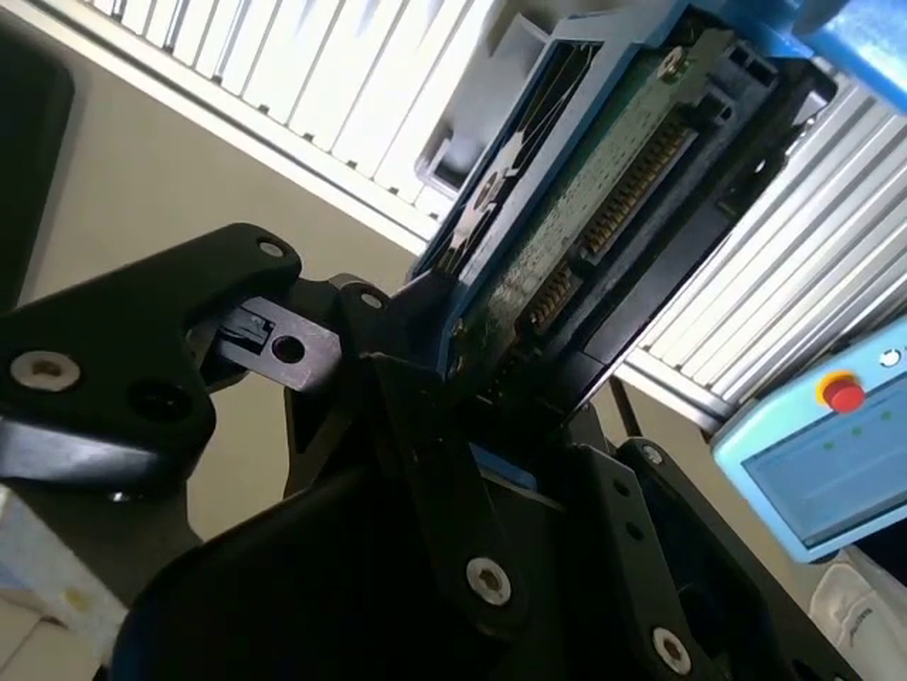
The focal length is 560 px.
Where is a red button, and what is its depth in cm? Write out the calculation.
Position in the image: (842, 393)
Endpoints: (833, 382), (855, 409)
Size in pixels = √((855 − 833)² + (409 − 382)²) = 35 px
True size ≈ 3.2 cm
Distance = focal length × true size ÷ size in pixels = 560 × 3.2 ÷ 35 = 51.2 cm
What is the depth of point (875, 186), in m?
0.45
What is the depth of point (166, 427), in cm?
6.7
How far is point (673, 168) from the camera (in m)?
0.10
